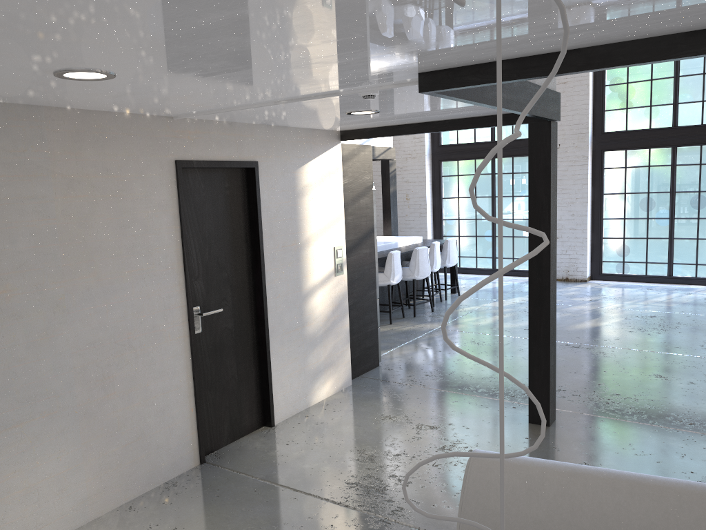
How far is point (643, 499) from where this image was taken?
204 cm

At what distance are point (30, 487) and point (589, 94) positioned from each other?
384 inches

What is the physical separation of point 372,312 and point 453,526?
295 centimetres

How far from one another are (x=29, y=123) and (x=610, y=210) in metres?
9.49

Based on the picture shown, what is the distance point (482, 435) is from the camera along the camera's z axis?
4.39 metres

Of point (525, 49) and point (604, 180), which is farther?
point (604, 180)

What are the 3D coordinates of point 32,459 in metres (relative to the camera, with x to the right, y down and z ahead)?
(-1.66, 0.96, 3.16)

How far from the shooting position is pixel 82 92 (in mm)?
2783

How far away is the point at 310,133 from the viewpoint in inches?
195

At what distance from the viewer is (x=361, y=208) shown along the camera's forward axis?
5771 millimetres

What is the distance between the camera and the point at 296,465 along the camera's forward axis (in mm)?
4045

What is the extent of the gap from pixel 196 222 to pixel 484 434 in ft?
8.25

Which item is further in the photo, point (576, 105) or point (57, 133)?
point (576, 105)

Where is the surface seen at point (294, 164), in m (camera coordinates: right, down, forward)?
(-0.46, -0.86, 4.81)

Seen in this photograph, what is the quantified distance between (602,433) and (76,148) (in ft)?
12.7

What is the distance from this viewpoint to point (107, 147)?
3.44 meters

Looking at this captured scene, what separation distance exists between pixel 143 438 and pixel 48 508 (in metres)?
0.64

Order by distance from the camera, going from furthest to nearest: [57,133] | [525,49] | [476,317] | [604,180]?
[604,180] > [476,317] > [57,133] > [525,49]

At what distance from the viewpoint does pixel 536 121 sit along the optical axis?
14.3 feet

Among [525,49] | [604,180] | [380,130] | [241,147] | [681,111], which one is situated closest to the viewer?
[525,49]

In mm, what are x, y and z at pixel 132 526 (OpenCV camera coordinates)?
(-1225, 1395, 3390)

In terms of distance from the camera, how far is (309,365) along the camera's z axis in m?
5.09

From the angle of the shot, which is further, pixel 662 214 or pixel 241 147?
pixel 662 214
